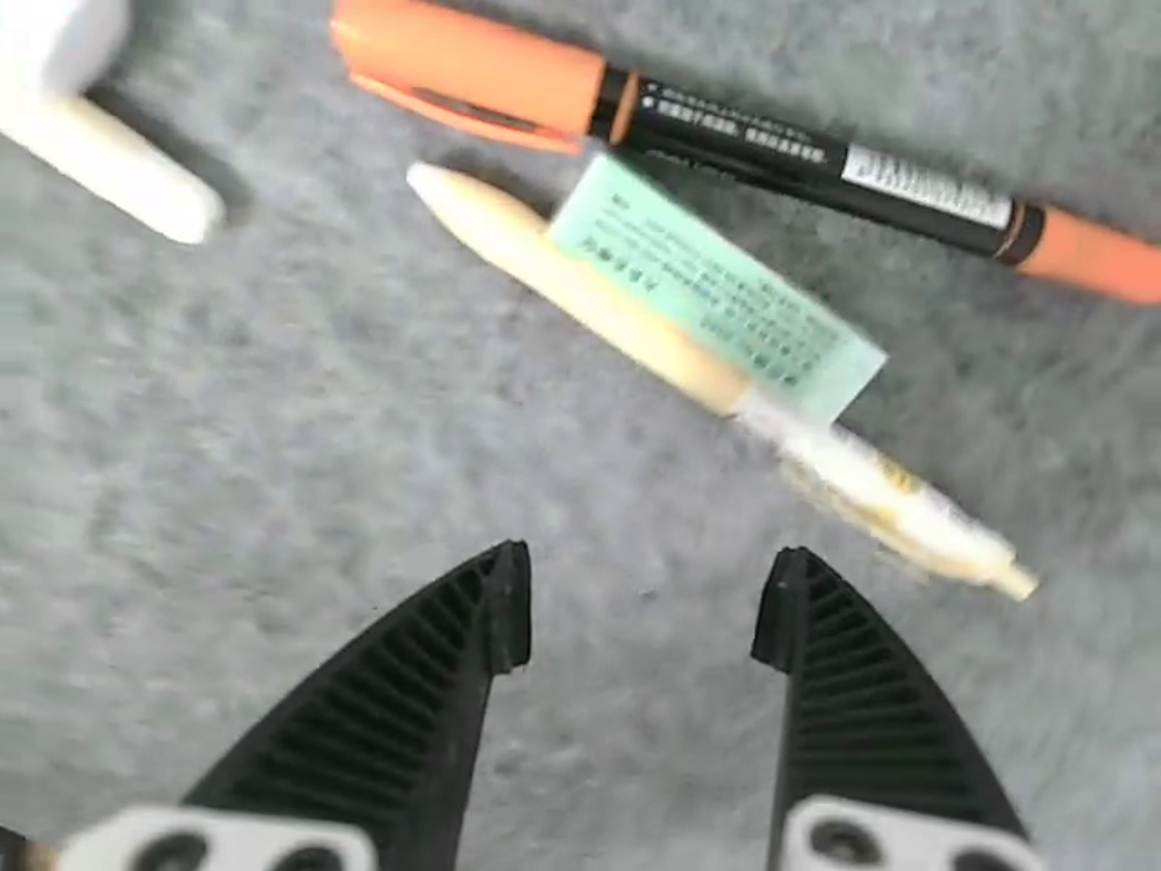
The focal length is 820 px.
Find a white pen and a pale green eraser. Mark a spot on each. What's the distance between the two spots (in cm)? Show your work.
White pen: at (860, 485), depth ≈ 15.9 cm
Pale green eraser: at (614, 222), depth ≈ 13.3 cm
Offset in the image plane ≈ 6.6 cm
Depth offset = 15.9 - 13.3 = 2.6 cm
Distance = √(offset in the image plane² + depth offset²) = √(6.6² + 2.6²) = 7.1 cm
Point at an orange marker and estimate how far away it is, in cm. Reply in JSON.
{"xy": [501, 82], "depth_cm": 12.9}
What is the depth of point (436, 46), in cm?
12.7
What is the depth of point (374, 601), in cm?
18.4
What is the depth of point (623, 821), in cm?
21.2
